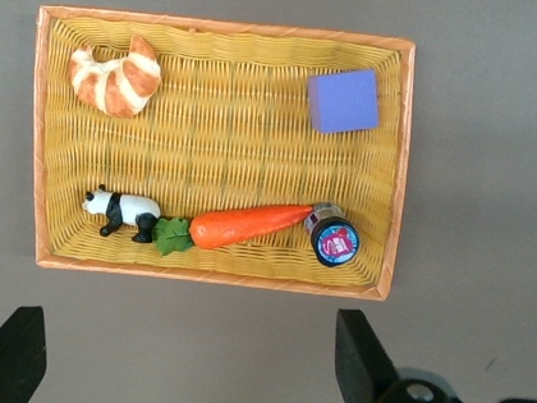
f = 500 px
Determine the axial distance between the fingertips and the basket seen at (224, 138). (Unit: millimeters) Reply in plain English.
For the fingertips to be even with the basket seen at (224, 138), the arm must advance 426 millimeters.
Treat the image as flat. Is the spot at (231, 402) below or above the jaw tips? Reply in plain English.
In the image, the spot at (231, 402) is below the jaw tips.
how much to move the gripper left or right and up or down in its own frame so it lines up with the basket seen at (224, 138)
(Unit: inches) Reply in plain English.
To line the gripper up with the basket seen at (224, 138) in its own frame, it should move 0.5 inches to the right and 1.6 inches up.
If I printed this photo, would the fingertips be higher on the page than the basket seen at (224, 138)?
No.
